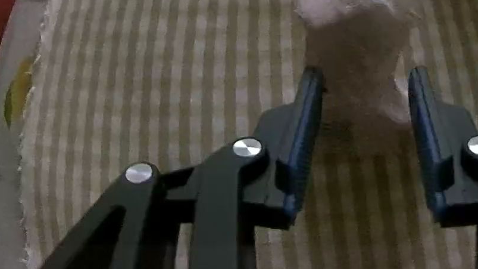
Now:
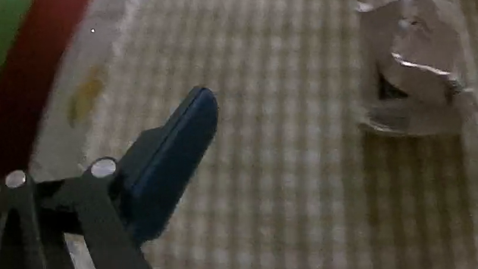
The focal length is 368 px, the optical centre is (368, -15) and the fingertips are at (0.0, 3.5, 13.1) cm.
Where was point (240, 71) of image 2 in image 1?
[165, 56]
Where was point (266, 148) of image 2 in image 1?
[194, 143]
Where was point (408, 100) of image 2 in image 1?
[346, 97]
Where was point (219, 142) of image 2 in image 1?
[144, 138]
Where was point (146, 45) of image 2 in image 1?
[72, 31]
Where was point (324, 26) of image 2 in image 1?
[254, 3]
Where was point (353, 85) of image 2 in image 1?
[286, 70]
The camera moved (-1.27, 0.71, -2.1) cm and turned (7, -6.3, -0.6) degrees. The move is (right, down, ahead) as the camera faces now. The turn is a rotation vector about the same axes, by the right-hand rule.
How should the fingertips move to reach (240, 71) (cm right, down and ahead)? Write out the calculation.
Same point in image 1: (165, 56)
Lens distortion: too large to triangulate
Depth ≈ 17.2 cm
Right of the camera ≈ -6.4 cm
Down from the camera ≈ 4.3 cm
Offset = (right, down, depth) − fingertips = (-6.4, 4.3, 17.2) − (0.0, 3.5, 13.1) = (-6.4, 0.8, 4.1) cm
Would closing now pinch that exact spot? no
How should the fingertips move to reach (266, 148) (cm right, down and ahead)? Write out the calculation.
Same point in image 1: (194, 143)
Lens distortion: too large to triangulate
Depth ≈ 14.8 cm
Right of the camera ≈ -4.5 cm
Down from the camera ≈ 7.3 cm
Offset = (right, down, depth) − fingertips = (-4.5, 7.3, 14.8) − (0.0, 3.5, 13.1) = (-4.5, 3.8, 1.7) cm
Would closing now pinch that exact spot? no
